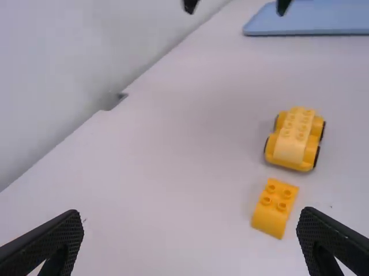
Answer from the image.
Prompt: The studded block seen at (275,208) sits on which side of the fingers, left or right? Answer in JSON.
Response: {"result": "right"}

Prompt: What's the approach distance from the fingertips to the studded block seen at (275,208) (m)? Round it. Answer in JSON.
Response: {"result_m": 0.10}

